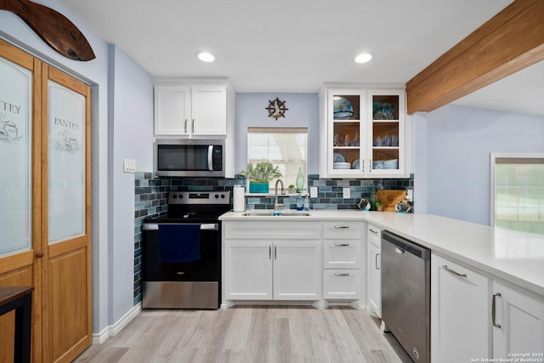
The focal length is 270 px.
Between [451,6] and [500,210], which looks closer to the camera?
[451,6]

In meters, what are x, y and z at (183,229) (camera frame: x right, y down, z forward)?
(-0.82, 0.45, 2.50)

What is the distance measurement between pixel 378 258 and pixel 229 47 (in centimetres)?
215

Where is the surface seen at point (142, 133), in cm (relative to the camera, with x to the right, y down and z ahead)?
(-124, -46, 258)

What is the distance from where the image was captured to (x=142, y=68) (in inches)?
101

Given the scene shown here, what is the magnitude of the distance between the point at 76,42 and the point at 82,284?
5.42 feet

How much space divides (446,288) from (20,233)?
7.53ft

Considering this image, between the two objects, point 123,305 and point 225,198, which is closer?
point 123,305

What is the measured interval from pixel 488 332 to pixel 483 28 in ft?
6.11

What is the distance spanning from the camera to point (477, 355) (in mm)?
1188

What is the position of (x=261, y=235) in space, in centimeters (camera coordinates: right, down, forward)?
(-10, 53, 261)

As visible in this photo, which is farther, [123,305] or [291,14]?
[123,305]

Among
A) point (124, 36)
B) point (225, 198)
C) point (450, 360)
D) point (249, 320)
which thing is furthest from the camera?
point (225, 198)

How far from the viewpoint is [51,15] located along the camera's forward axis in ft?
5.18

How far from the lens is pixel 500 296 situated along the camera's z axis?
1.08 meters

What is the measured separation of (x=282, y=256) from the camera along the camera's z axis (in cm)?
260

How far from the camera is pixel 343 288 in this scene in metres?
2.59

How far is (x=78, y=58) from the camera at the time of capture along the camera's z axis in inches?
71.3

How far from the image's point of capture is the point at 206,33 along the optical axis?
197 cm

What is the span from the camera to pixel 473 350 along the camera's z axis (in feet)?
3.98

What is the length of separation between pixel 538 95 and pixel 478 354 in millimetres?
3265

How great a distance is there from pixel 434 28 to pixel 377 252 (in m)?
1.75

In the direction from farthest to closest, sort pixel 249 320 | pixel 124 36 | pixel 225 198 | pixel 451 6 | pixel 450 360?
pixel 225 198 > pixel 249 320 > pixel 124 36 > pixel 451 6 > pixel 450 360
